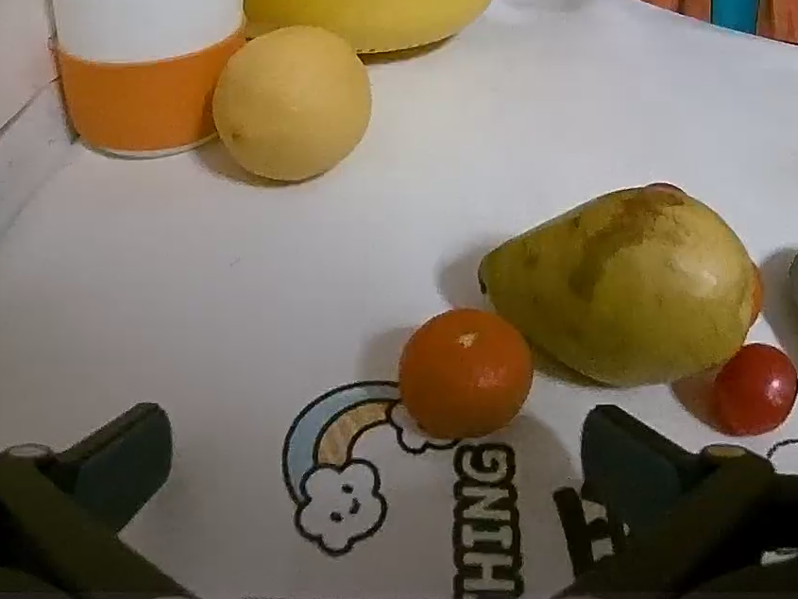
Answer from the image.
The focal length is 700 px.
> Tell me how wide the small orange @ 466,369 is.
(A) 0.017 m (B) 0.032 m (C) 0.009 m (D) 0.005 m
B
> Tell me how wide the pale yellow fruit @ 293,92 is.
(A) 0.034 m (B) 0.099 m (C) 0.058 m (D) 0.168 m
C
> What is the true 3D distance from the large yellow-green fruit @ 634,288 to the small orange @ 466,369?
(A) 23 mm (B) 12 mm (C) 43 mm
C
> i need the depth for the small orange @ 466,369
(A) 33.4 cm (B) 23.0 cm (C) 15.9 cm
C
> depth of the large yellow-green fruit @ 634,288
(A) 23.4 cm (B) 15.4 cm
B
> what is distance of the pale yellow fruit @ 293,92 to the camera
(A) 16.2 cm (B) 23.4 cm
B
